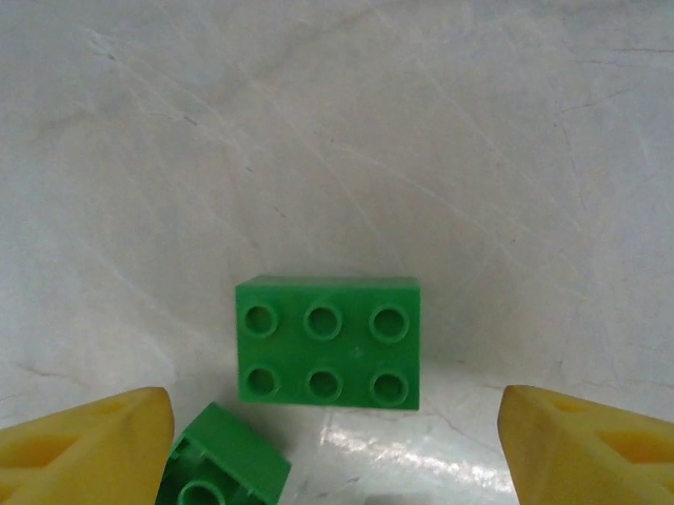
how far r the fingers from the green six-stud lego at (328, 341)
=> 17 millimeters
